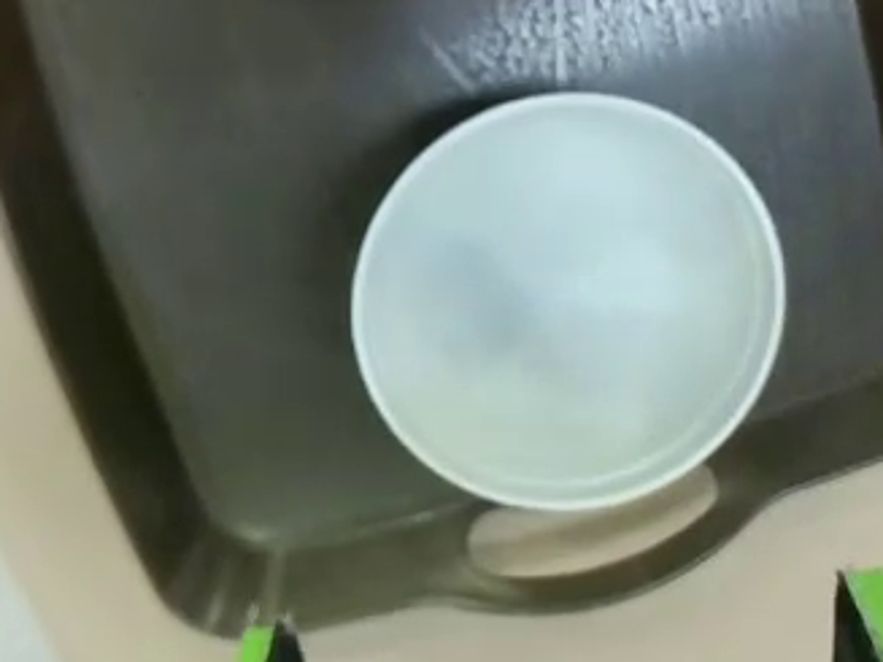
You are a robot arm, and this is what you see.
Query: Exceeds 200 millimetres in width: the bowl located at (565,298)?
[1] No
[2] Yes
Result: 1
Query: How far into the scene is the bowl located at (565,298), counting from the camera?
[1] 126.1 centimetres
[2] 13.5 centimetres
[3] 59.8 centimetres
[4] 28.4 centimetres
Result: 4
